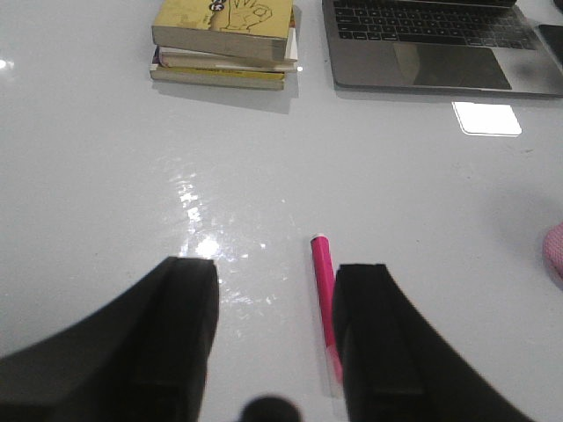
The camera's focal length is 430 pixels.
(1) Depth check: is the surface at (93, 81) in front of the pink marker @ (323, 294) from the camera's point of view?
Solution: No.
